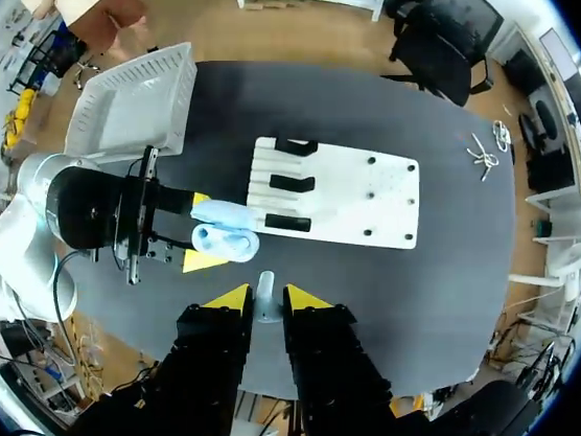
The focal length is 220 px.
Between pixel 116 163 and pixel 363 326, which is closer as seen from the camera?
pixel 363 326

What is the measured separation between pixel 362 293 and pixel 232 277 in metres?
0.22

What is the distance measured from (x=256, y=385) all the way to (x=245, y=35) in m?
1.89

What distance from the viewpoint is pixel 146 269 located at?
0.35 metres

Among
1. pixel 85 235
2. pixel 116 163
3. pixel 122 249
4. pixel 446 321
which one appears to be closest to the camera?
pixel 85 235

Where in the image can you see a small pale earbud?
(264,282)

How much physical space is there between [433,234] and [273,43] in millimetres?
1530

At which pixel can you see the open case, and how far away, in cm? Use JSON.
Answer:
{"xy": [225, 232], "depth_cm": 15.5}

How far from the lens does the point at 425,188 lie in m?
0.36

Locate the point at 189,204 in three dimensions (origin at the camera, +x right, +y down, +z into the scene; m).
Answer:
(-0.079, -0.010, 0.162)

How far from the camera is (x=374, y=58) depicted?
3.817 ft

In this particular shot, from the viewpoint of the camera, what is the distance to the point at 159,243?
168 millimetres

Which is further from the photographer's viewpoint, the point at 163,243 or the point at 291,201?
the point at 291,201

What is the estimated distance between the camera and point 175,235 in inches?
14.07

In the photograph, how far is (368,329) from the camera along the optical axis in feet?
1.13

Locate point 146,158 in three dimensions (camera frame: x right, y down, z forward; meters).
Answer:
(-0.132, -0.054, 0.168)

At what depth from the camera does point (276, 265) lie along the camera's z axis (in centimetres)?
35.4

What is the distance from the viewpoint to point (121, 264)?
0.35 metres

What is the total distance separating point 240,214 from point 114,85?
57.2cm
